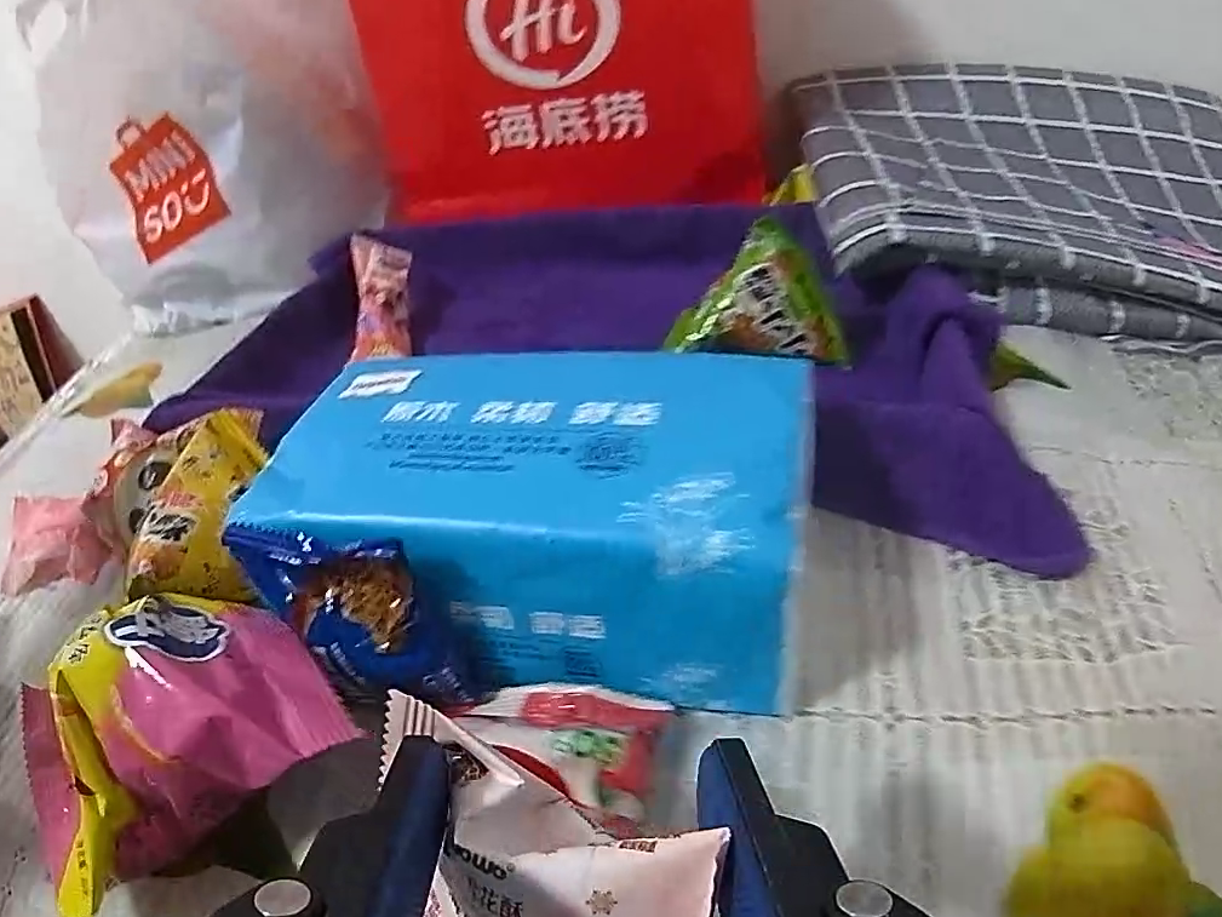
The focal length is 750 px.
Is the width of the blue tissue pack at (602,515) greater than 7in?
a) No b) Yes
a

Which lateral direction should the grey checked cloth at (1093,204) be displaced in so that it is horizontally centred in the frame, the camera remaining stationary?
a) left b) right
a

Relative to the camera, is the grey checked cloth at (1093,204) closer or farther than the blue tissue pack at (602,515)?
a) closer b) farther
b

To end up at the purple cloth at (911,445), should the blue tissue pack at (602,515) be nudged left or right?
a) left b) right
b

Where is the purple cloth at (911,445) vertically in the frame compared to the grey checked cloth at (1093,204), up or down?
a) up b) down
b

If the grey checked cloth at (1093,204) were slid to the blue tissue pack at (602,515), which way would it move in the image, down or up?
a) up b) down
b

